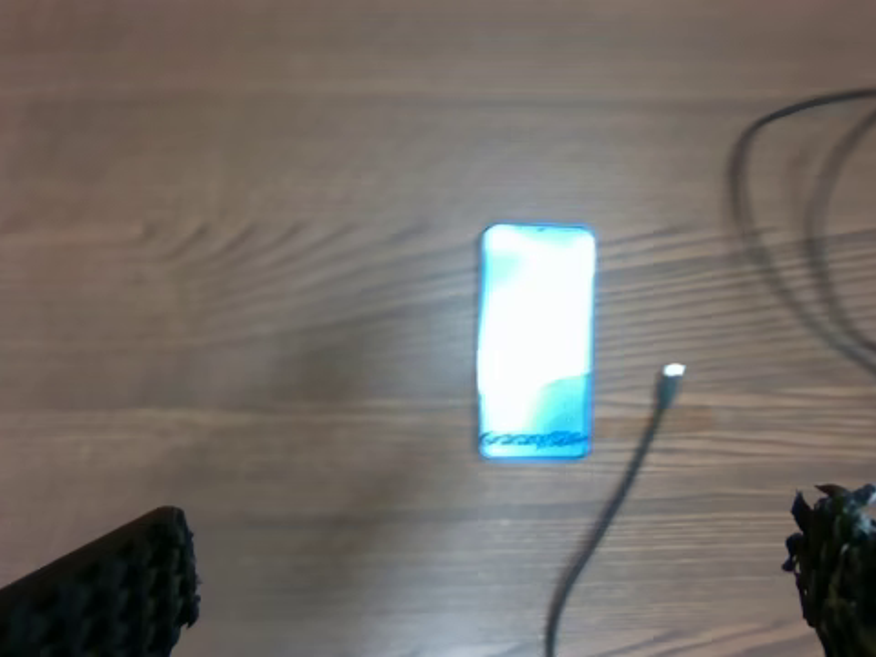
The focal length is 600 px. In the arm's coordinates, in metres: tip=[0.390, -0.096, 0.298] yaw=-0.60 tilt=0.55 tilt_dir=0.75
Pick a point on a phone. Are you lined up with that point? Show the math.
Phone: pixel (537, 300)
Where the gripper would land: (417, 415)
Gap right in the image: about 0.079 m
Gap up in the image: about 0.078 m
Image right, in the arm's axes = (cos(yaw), sin(yaw)) = (cos(-0.60), sin(-0.60)) = (0.825, -0.565)
Image up, in the arm's axes = (-sin(yaw), cos(yaw)) = (0.565, 0.825)
Move = gap right * image right + gap up * image up = 0.079 * (0.825, -0.565) + 0.078 * (0.565, 0.825) = (0.109, 0.020) m
Target = tip + move = (0.390, -0.096) + (0.109, 0.020) = (0.499, -0.076) m
Distance to move = sqrt(0.109^2 + 0.020^2) = 0.111 m
Lined up (within 0.02 m)? 0.111 >= 0.02, so no
